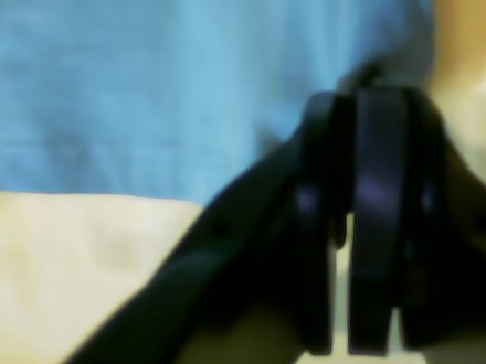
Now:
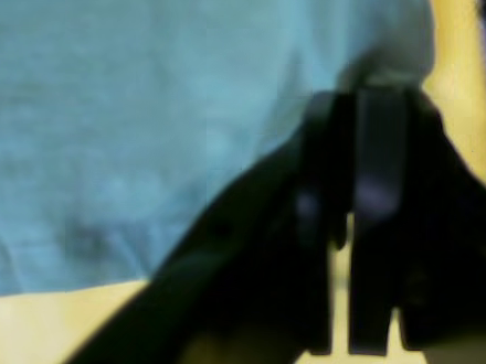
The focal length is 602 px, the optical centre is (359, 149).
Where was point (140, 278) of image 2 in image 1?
hidden
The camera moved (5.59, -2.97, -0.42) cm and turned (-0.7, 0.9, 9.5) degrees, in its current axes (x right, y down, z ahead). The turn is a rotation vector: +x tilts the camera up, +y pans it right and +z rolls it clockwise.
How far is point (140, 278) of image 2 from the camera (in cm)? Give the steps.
Same point in image 1: hidden, so can't triangulate
Estimated depth: about 20.2 cm
